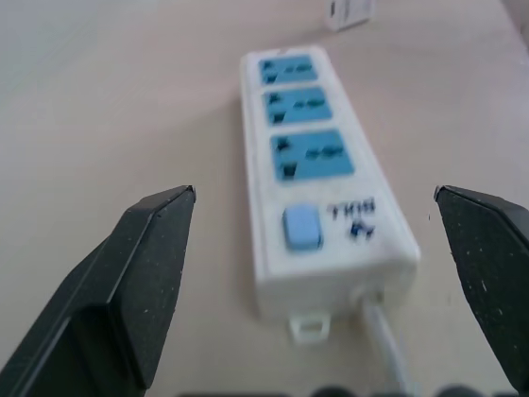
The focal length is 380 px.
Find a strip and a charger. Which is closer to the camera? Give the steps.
Strip: at (309, 165), depth ≈ 15.7 cm
Charger: at (351, 2), depth ≈ 29.6 cm
Comparison: 15.7 < 29.6
Answer: strip
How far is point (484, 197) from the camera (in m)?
0.09
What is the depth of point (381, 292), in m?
0.14
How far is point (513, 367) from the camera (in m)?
0.07
